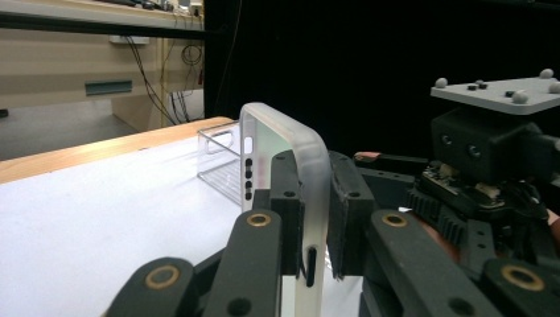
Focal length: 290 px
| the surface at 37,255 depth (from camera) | 26.7 cm |
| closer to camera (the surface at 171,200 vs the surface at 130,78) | the surface at 171,200 |
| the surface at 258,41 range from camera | 145.0 cm |
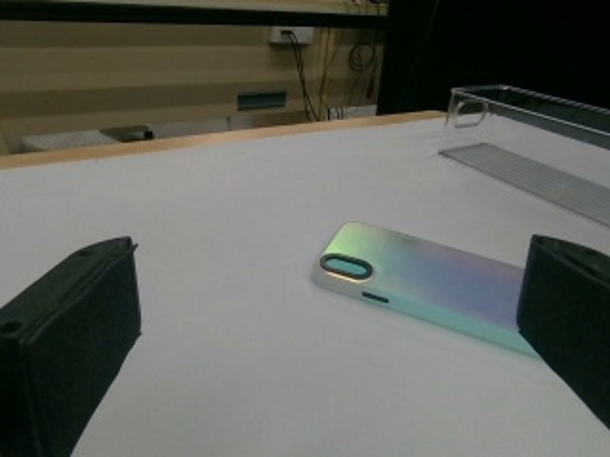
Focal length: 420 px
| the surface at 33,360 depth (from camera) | 5.6 cm |
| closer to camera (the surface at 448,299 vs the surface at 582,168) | the surface at 448,299 |
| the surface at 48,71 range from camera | 119.7 cm |
